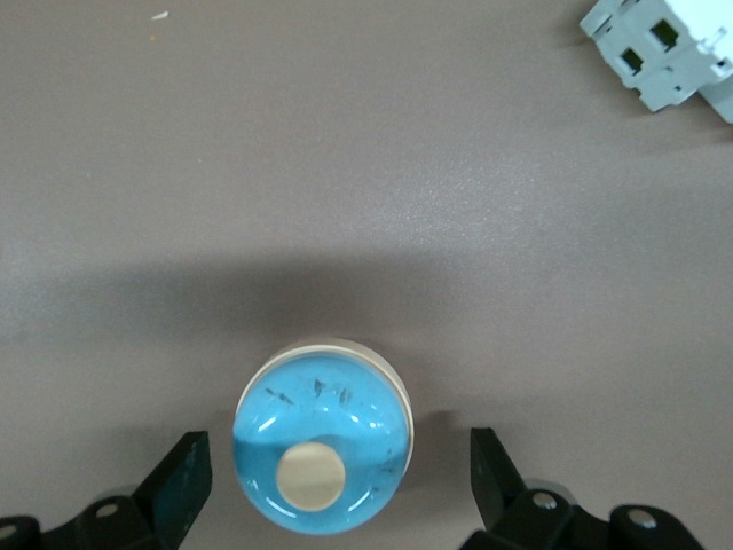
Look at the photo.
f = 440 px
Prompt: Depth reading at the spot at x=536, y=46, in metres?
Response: Approximately 0.16 m.

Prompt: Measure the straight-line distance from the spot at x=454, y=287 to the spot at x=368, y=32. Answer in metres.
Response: Approximately 0.10 m.

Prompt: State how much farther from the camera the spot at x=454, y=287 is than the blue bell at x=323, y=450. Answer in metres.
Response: Approximately 0.04 m.

